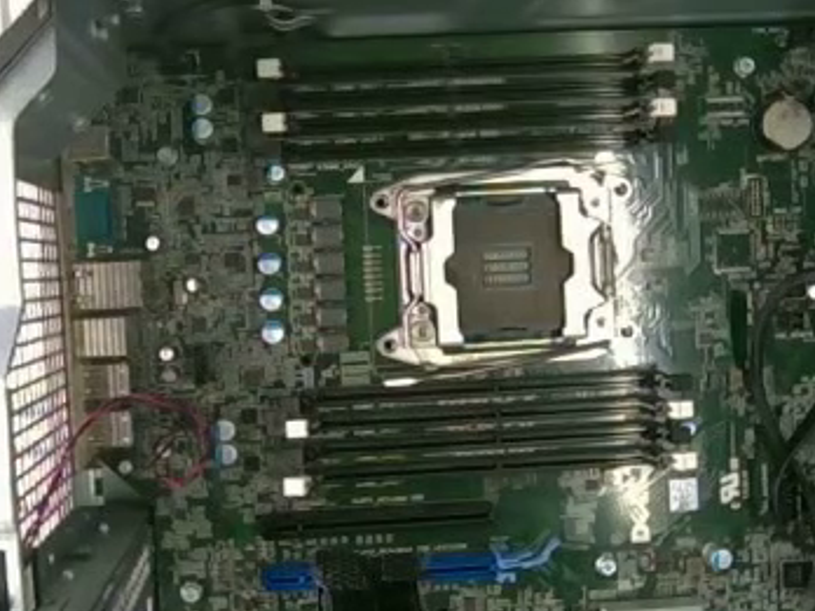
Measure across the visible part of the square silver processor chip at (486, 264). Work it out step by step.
True size ≈ 8.9 cm
Opposite edges: (401, 271), (625, 255)
Apparent size = √((625 − 401)² + (271 − 255)²) = 225 px
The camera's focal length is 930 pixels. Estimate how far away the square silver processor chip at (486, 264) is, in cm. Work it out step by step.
Depth = focal length × true size / apparent size = 930 × 8.9 / 225 = 36.8 cm
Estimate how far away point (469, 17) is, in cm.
34.6
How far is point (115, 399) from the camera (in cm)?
34.2
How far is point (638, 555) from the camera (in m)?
0.367
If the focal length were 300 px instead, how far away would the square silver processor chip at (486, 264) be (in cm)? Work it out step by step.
Depth = focal length × true size / apparent size = 300 × 8.9 / 225 = 11.9 cm
